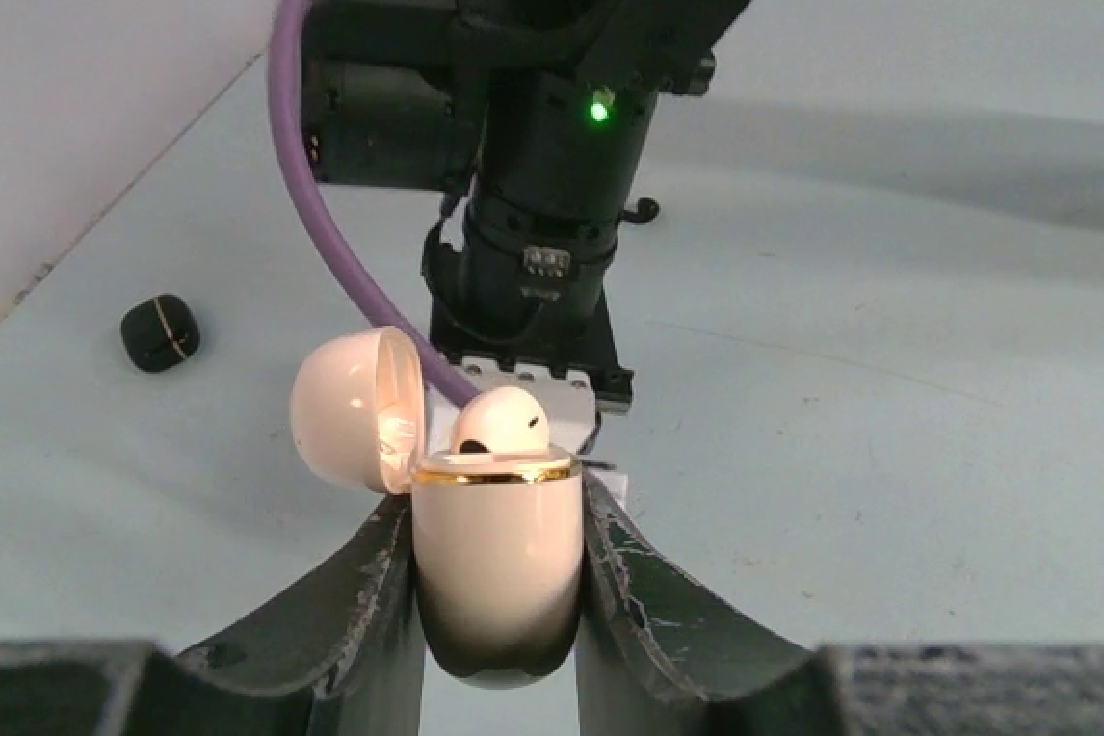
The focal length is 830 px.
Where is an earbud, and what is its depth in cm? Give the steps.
Location: (501, 424)
Opposite edges: (457, 420), (548, 420)
Span in the image = 548 - 457 = 91 px
Physical span ≈ 1.4 cm
Distance from the camera = focal length × physical span / span in the image = 830 × 1.4 / 91 = 12.8 cm
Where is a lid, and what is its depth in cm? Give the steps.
Location: (359, 386)
Opposite edges: (358, 334), (358, 486)
Span in the image = 486 - 334 = 152 px
Physical span ≈ 2.0 cm
Distance from the camera = focal length × physical span / span in the image = 830 × 2.0 / 152 = 10.9 cm
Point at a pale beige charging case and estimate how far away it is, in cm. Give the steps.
Location: (496, 501)
Opposite edges: (356, 334), (568, 651)
Span in the image = √((568 - 356)² + (651 - 334)²) = 381 px
Physical span ≈ 4.9 cm
Distance from the camera = focal length × physical span / span in the image = 830 × 4.9 / 381 = 10.7 cm
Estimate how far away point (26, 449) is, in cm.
49.8
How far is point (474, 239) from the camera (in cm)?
30.5
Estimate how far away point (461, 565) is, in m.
0.101
